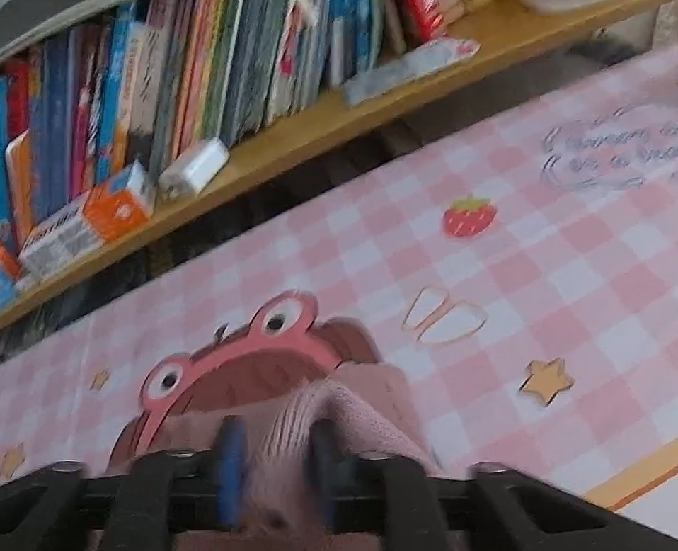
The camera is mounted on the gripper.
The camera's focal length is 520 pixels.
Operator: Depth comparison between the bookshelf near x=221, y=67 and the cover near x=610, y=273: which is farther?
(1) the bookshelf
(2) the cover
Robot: (1)
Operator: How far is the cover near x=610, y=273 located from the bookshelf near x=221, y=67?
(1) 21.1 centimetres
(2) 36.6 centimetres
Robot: (2)
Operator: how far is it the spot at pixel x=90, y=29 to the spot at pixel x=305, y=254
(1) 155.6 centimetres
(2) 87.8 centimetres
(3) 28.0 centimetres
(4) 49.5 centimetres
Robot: (3)
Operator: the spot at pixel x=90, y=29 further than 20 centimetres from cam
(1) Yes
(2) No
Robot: (1)
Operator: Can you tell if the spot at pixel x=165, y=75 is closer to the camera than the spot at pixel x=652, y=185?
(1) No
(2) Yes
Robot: (1)
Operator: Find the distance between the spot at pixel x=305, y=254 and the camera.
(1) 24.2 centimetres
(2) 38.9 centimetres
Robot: (2)
